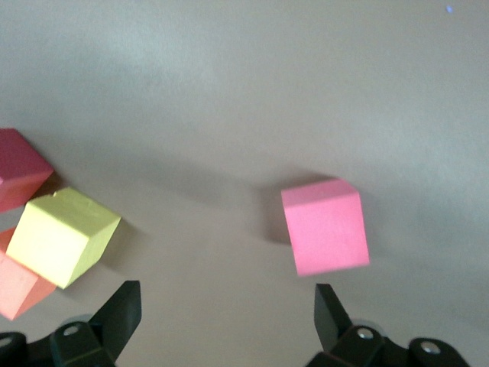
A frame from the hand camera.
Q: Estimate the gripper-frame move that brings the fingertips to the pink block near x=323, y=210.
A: right by 7.1cm, up by 3.7cm, forward by 7.3cm
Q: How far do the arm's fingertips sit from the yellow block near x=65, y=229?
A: about 17.8cm
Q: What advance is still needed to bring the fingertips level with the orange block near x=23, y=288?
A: about 10.7cm
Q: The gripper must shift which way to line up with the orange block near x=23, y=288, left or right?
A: left
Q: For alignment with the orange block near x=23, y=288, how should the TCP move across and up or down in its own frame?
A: left by 19.9cm, down by 4.3cm
